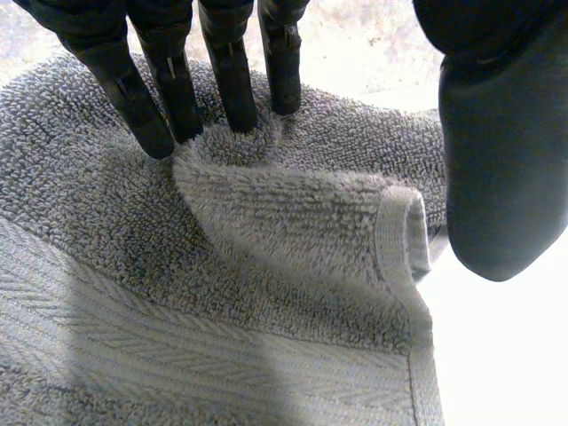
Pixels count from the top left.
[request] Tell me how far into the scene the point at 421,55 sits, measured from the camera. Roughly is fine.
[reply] 79 cm.
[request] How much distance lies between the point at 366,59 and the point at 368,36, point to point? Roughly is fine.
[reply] 4 cm.
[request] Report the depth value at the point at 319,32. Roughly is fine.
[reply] 67 cm.
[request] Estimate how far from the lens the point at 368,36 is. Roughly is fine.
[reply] 72 cm.
